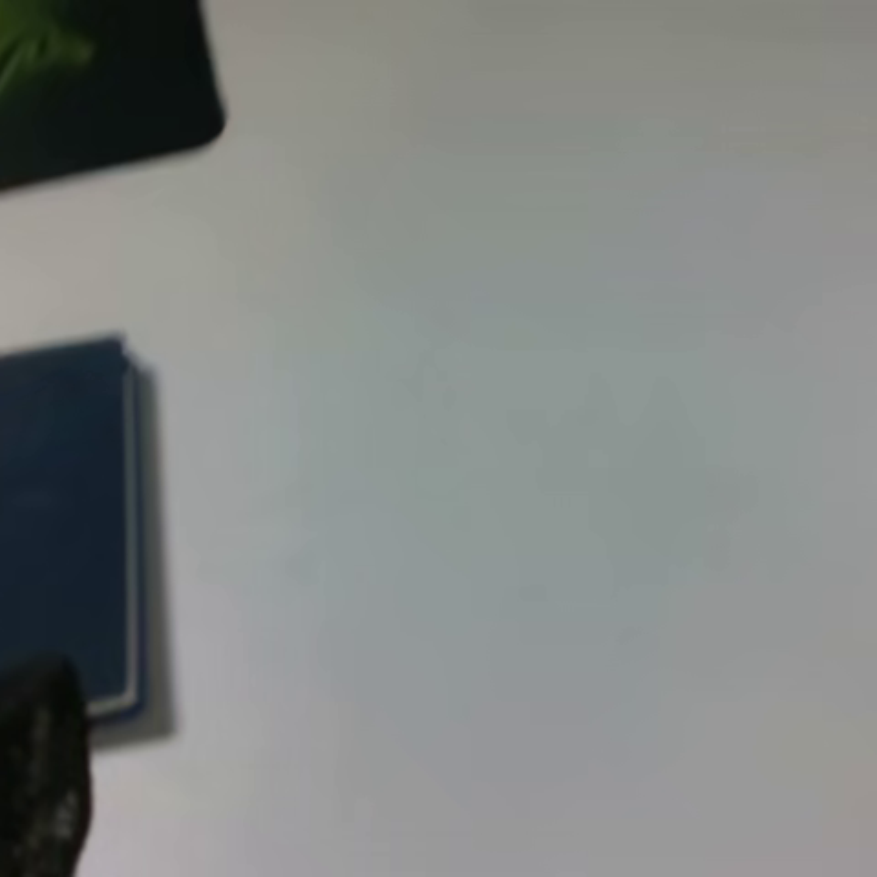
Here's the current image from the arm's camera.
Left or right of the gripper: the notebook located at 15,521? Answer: left
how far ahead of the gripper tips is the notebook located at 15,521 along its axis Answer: approximately 25.7 cm
